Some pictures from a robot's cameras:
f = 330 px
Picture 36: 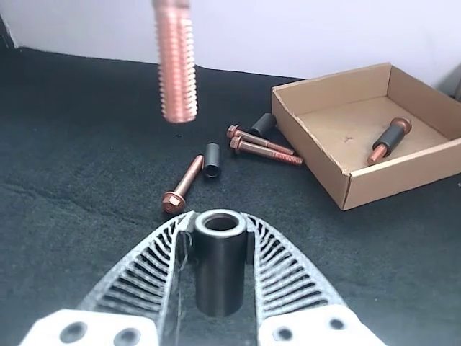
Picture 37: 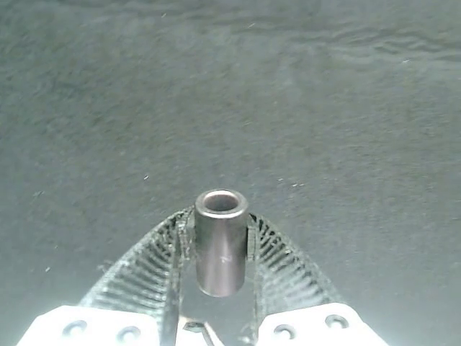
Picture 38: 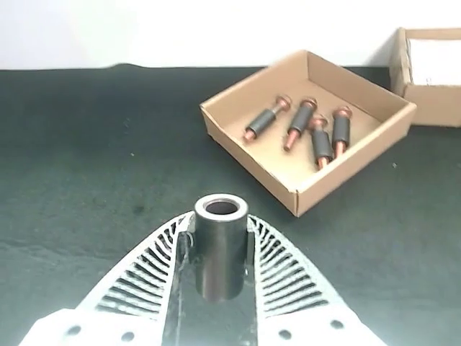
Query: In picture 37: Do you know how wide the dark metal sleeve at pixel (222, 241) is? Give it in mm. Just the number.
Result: 20
